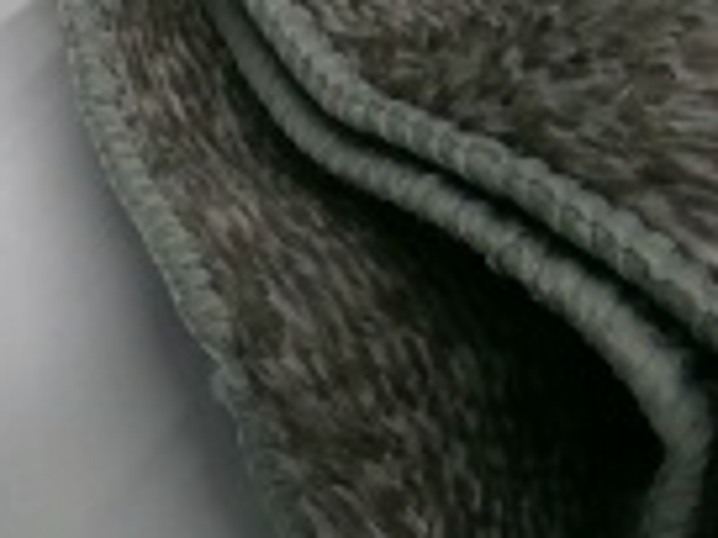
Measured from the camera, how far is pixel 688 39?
0.124 m

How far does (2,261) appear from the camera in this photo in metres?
0.155

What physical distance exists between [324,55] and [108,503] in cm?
6.0

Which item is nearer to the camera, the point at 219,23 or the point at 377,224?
the point at 377,224

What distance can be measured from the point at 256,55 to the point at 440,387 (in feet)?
0.172

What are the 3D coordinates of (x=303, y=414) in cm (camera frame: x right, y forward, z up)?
(-0.6, 12.7, -1.6)

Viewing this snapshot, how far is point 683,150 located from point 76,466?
7.7cm

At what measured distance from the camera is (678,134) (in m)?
0.117

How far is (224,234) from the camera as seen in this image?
13.8 cm

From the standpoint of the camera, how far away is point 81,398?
0.478ft

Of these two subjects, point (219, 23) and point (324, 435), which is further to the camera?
point (219, 23)

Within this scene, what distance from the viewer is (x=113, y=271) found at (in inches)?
6.20

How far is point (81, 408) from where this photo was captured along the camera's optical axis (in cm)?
14.5

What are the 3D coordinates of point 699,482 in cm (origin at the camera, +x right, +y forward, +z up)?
(2.5, 9.7, -1.7)

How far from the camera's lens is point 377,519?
0.124 meters

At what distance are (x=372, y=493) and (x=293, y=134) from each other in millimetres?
45

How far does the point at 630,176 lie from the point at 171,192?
5.6 cm

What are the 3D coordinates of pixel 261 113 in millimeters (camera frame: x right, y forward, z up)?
(-14, 160, 21)

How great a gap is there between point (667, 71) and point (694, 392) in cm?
4.0

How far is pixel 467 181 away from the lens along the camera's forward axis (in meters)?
0.123
